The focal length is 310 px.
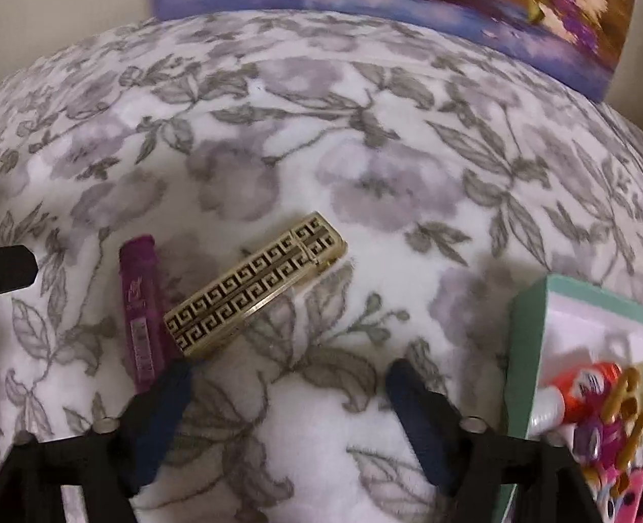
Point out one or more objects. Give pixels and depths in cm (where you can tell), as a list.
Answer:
- little orange bottle (584,391)
- teal-rimmed tray (527,347): 10.7 cm
- purple tube (142,307): 11.9 cm
- floral blanket (339,175): 16.0 cm

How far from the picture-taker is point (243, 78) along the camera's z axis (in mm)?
193

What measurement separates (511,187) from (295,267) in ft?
0.473

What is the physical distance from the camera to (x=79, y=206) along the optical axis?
0.503 feet

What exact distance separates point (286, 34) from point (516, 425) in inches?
12.93

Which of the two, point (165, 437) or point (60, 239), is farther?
point (60, 239)

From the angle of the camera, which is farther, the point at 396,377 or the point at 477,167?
the point at 477,167

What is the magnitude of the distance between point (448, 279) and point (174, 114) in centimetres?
20.1

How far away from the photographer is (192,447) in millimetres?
105

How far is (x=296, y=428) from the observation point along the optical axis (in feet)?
0.366

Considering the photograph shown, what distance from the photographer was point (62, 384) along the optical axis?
0.109 metres

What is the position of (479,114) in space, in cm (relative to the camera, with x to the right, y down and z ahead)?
(12.0, -11.0, 19.3)

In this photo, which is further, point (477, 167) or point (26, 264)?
point (477, 167)

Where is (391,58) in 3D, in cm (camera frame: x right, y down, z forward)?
(6.3, -17.0, 21.8)

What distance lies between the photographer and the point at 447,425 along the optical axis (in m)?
0.071

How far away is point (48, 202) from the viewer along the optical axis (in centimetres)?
15.6

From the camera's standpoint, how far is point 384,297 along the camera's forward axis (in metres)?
0.136
